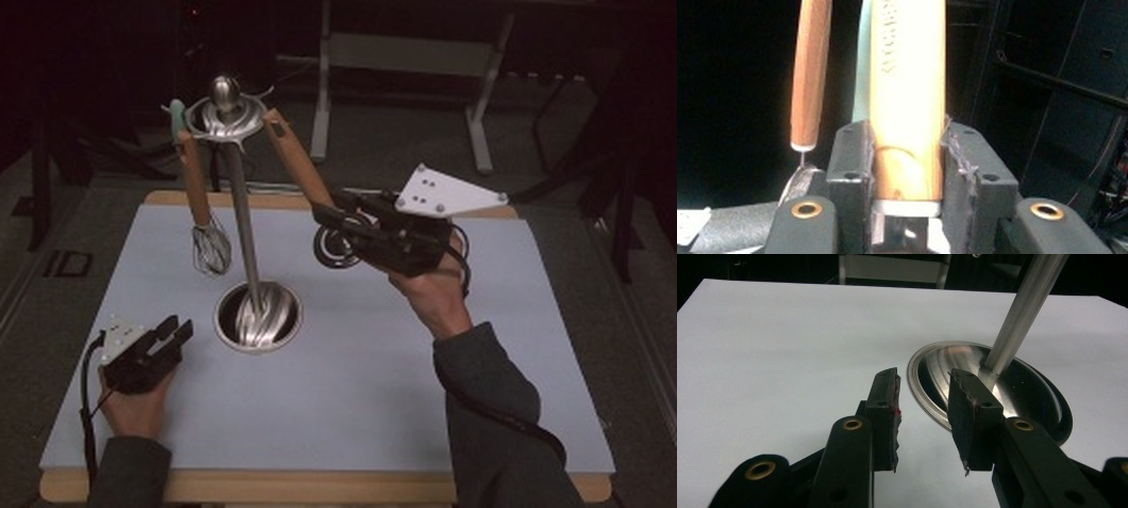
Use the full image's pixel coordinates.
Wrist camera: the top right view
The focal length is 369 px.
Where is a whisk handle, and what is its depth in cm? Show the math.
Location: (814, 53)
Opposite edges: (795, 43), (828, 46)
Apparent size = √((828 - 795)² + (46 - 43)²) = 33 px
Physical size ≈ 1.8 cm
Distance = focal length × physical size / apparent size = 369 × 1.8 / 33 = 20.1 cm
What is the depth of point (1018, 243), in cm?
6.9
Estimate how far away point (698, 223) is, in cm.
35.6
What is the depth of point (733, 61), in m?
1.14
